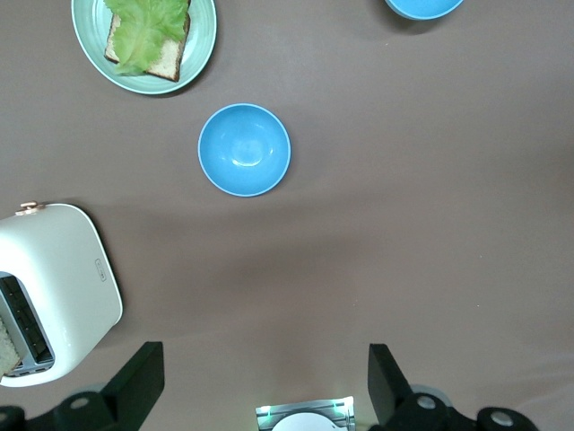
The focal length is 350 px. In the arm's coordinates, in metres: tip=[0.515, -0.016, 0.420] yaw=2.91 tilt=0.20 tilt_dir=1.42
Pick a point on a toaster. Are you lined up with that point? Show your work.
Toaster: pixel (60, 300)
Spot straight below the gripper: (278, 183)
Offset right in the image ≈ -0.296 m
Offset up in the image ≈ -0.124 m
Image right, in the arm's axes = (cos(yaw), sin(yaw)) = (cos(2.91), sin(2.91)) = (-0.973, 0.230)
Image up, in the arm's axes = (-sin(yaw), cos(yaw)) = (-0.230, -0.973)
Move = offset right × image right + offset up × image up = -0.296 × (-0.973, 0.230) + (-0.124) × (-0.230, -0.973) = (0.317, 0.053) m
Target = tip + move = (0.515, -0.016) + (0.317, 0.053) = (0.832, 0.037) m
Length of the move = √(0.317² + 0.053²) = 0.321 m
Lined up (within 0.02 m)? 0.321 ≥ 0.02, so no
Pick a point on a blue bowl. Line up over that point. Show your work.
Blue bowl: pixel (244, 147)
Spot straight below the gripper: (278, 183)
Offset right in the image ≈ -0.053 m
Offset up in the image ≈ 0.060 m
Image right, in the arm's axes = (cos(yaw), sin(yaw)) = (cos(2.91), sin(2.91)) = (-0.973, 0.230)
Image up, in the arm's axes = (-sin(yaw), cos(yaw)) = (-0.230, -0.973)
Move = offset right × image right + offset up × image up = -0.053 × (-0.973, 0.230) + 0.060 × (-0.230, -0.973) = (0.038, -0.071) m
Target = tip + move = (0.515, -0.016) + (0.038, -0.071) = (0.553, -0.087) m
Length of the move = √(0.038² + (-0.071)²) = 0.081 m
Already lined up (within 0.02 m)? 0.081 ≥ 0.02, so no
